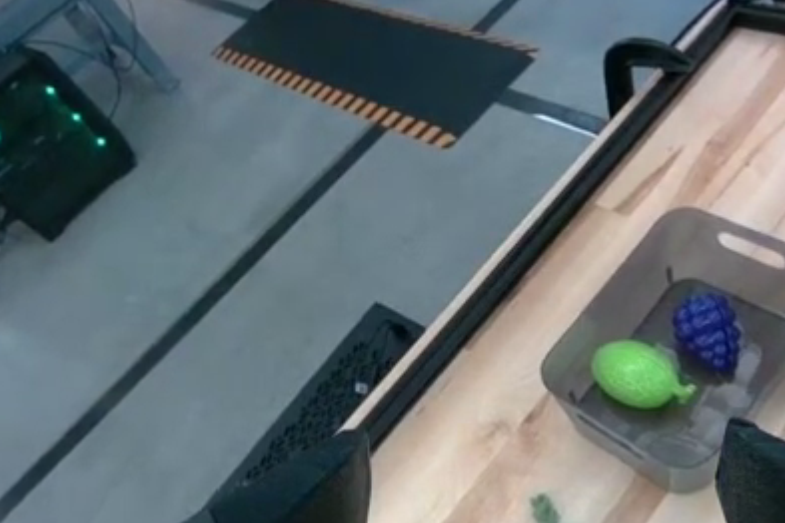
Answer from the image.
Q: If the light green fruit near (636, 372) were moved across to the opposite side of the gripper, which way would it go in the image, right or left?
A: left
Q: If the camera panned right, would the light green fruit near (636, 372)'s distance from the centre of the view grow?
A: no
